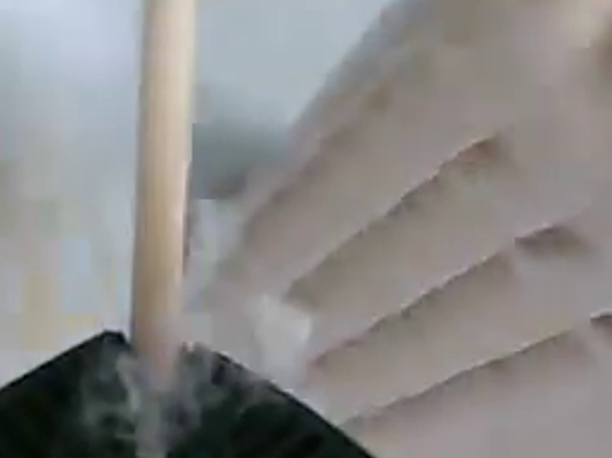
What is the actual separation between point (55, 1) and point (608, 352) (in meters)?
0.172

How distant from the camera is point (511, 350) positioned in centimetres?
18.7

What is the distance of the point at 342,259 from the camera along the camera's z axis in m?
0.207

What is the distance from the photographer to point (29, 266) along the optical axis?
253mm

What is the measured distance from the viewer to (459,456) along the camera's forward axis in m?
0.216

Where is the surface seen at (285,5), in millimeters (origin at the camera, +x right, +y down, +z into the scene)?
(-6, -63, 302)

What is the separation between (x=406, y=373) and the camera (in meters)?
0.213

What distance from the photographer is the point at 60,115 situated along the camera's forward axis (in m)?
0.267

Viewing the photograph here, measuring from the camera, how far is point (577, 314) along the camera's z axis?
0.559 feet

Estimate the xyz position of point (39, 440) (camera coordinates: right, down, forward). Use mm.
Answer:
(-28, 22, 110)

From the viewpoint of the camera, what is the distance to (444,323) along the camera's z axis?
0.196 metres

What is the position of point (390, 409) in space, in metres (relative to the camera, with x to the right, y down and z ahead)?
(0.017, 0.037, 0.223)

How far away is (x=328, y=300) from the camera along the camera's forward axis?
0.219m
